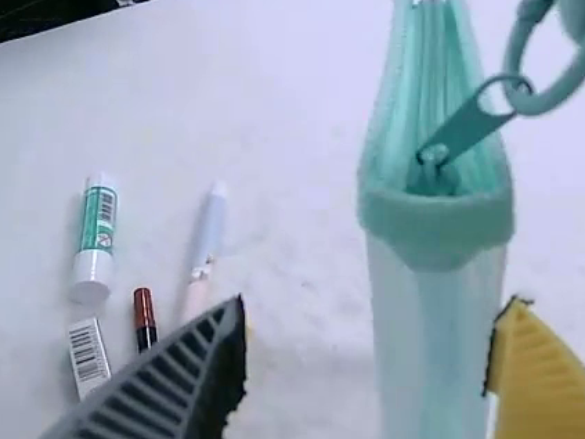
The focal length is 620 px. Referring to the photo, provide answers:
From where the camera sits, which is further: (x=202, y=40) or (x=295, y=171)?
(x=202, y=40)

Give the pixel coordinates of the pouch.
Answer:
(434, 226)

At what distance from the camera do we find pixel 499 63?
1.696 feet

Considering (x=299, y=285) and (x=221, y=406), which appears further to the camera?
(x=299, y=285)

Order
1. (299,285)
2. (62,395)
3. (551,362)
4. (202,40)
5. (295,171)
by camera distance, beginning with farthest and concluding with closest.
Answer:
(202,40) > (295,171) > (299,285) > (62,395) > (551,362)

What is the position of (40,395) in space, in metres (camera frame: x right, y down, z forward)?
(-0.118, 0.082, 0.299)

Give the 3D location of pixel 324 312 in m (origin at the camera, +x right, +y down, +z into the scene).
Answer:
(0.017, 0.050, 0.341)

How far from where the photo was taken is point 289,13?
550 millimetres

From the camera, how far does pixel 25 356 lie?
1.021ft

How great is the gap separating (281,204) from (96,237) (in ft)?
0.373

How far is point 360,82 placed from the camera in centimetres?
48.7

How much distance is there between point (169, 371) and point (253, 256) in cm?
25.8

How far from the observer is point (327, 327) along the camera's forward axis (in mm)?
335

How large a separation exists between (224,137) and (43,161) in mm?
119

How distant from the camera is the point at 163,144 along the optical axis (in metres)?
0.422

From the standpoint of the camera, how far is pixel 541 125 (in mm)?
466

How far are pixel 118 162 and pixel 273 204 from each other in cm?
10.7

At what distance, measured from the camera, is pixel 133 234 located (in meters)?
0.368
